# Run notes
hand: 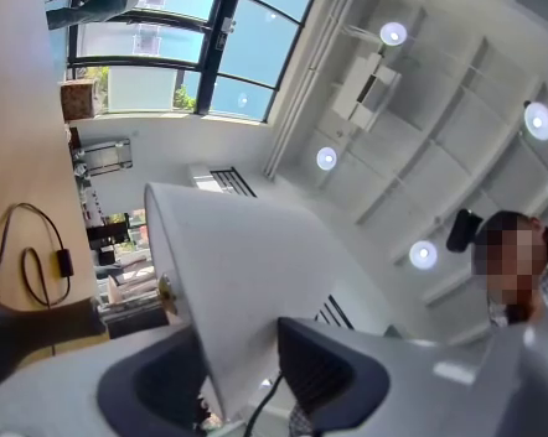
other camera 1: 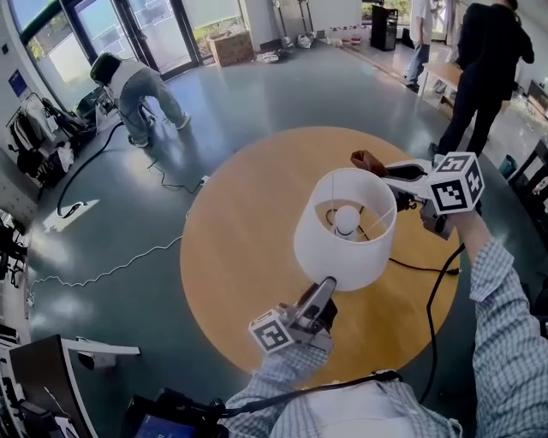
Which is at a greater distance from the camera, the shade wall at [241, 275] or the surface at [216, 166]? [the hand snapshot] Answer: the surface at [216, 166]
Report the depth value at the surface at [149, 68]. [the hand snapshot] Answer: 2.17 metres
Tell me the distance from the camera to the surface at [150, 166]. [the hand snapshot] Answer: 3.11 metres
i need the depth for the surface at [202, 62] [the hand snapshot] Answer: 2.61 metres
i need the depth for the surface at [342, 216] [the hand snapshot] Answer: 4.67 metres
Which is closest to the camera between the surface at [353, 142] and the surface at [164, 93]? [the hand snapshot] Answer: the surface at [164, 93]
